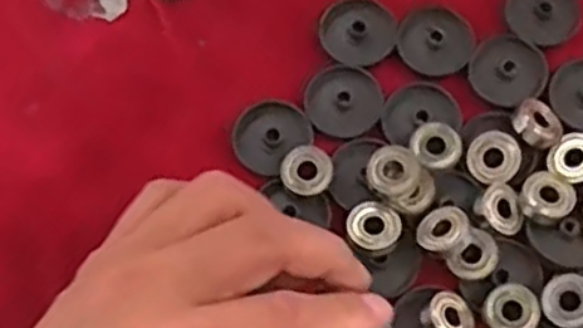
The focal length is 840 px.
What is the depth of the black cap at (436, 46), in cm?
36.3
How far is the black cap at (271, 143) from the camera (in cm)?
35.2
